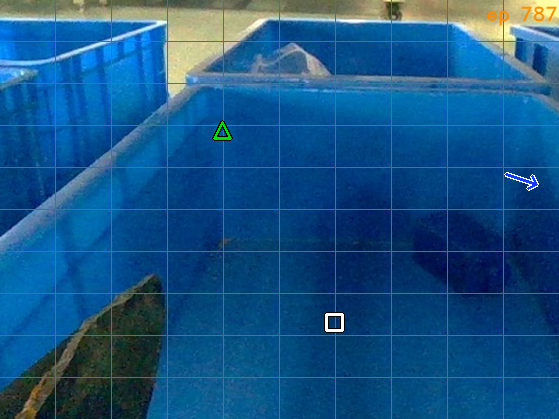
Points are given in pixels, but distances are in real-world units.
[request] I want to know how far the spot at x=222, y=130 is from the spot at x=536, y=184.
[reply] approx. 28.1 cm
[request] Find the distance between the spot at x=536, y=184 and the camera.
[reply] approx. 44.7 cm
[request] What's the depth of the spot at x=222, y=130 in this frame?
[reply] approx. 52.2 cm
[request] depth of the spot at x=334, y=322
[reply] approx. 44.7 cm
